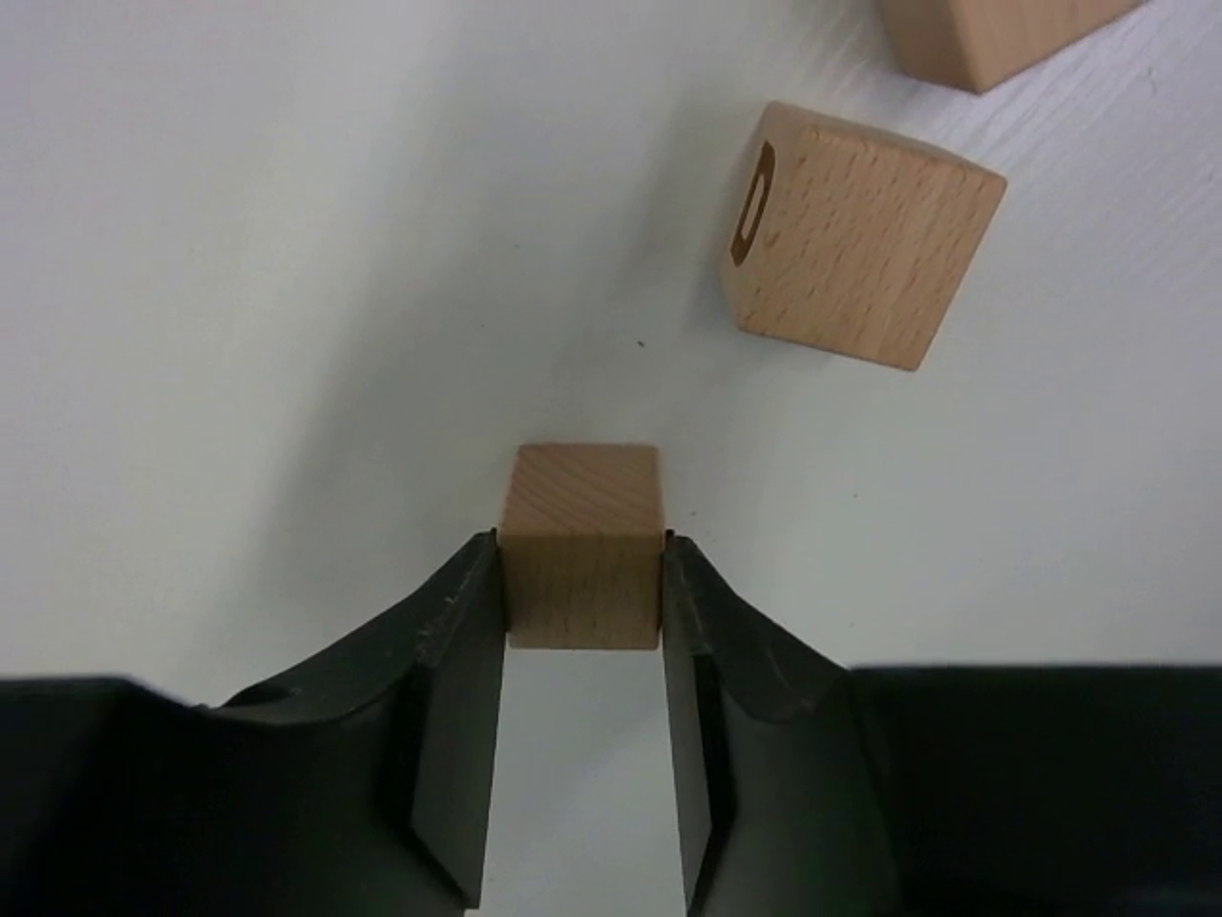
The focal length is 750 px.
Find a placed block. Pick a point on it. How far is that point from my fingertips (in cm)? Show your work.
Where the fingertips would meet: pixel (584, 552), depth ≈ 14.9 cm
Placed block: pixel (583, 526), depth ≈ 13.2 cm
Ahead = object depth − fingertip depth = 13.2 − 14.9 = -1.7 cm
Right of the fingertips ≈ 0.1 cm
Down from the fingertips ≈ -0.7 cm
Straight-line distance = √(ahead² + right² + down²) = √((-1.7)² + 0.1² + (-0.7)²) = 1.8 cm
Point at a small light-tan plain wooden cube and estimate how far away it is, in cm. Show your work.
Location: (863, 220)
Edges: (742, 211), (965, 271)
Size in the image = √((965 − 742)² + (271 − 211)²) = 231 px
Physical size ≈ 3.4 cm
Depth = focal length × physical size ÷ size in the image = 750 × 3.4 ÷ 231 = 11.0 cm
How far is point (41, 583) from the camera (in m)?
0.17
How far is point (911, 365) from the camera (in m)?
0.11
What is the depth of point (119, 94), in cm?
12.0
